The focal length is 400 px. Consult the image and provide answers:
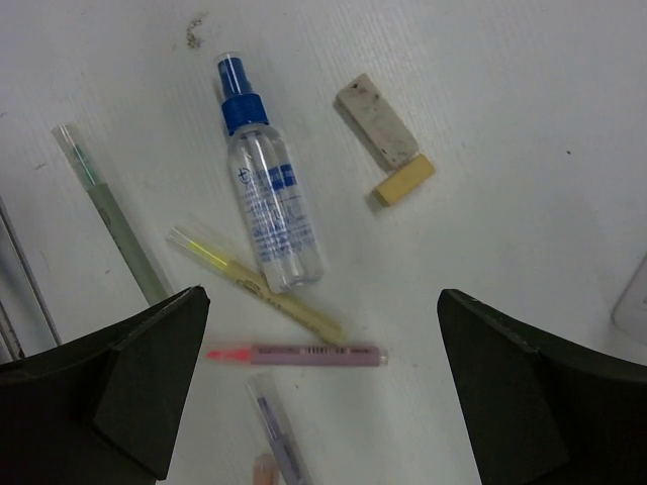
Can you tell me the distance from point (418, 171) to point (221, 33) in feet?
0.452

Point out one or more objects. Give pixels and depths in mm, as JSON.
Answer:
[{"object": "spray bottle", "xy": [271, 217], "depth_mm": 220}, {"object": "green pen", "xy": [110, 217], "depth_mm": 226}, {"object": "pink pen", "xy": [298, 354], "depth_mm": 235}, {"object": "yellow pen", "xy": [258, 285], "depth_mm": 234}, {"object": "grey pen", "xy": [278, 440], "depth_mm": 242}]

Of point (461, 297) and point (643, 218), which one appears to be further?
point (643, 218)

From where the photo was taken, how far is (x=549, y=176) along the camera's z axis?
0.792 ft

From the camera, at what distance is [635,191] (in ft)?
0.801

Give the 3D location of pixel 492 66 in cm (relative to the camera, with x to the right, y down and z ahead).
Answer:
(10.4, -10.5, 23.6)

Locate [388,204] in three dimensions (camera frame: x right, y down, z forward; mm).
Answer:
(38, -20, 218)

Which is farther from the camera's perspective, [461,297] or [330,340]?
[330,340]

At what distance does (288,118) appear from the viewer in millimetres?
233

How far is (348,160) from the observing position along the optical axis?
0.236 meters

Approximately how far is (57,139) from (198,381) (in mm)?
164

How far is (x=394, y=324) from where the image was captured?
0.242 m

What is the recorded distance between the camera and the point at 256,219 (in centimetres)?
22.3

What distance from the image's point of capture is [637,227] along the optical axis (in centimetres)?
24.5

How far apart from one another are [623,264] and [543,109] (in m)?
0.109

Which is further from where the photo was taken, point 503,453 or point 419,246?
point 419,246

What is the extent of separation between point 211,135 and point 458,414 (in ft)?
0.742

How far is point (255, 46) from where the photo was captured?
9.06 inches
